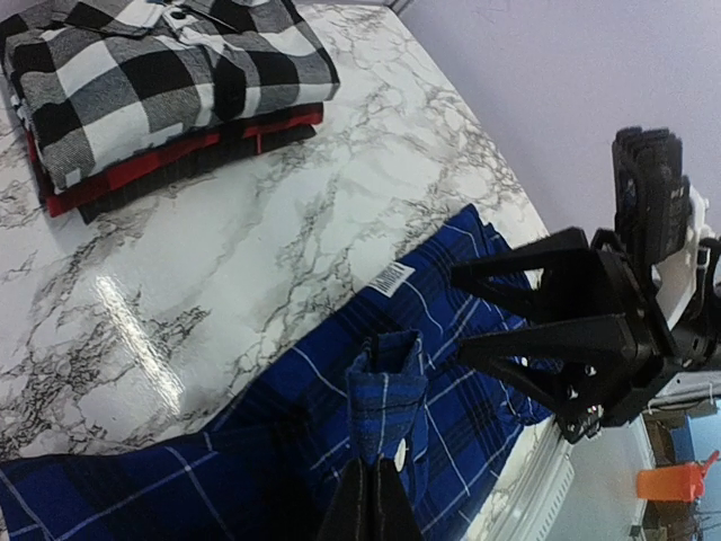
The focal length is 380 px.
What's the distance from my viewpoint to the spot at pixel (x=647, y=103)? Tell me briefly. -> 452 mm.
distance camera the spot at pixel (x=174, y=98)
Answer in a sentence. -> That's 196 mm.
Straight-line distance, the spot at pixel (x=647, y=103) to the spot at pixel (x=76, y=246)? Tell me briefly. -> Close to 749 mm.
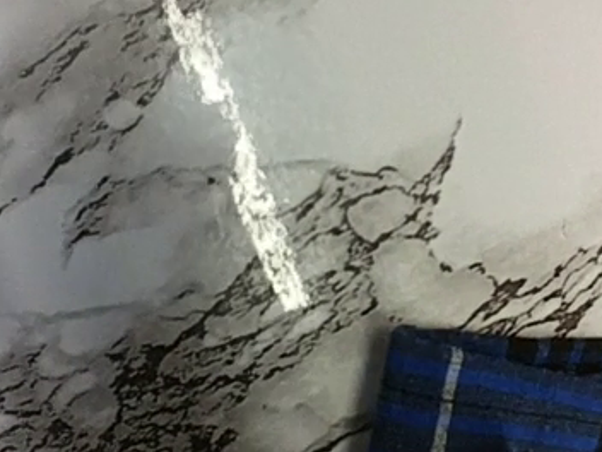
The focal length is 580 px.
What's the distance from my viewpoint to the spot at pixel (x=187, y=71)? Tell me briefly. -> 94 mm.
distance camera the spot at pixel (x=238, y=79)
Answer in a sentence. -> That's 95 mm.
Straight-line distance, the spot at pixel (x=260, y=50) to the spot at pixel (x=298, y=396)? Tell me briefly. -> Close to 62 mm.
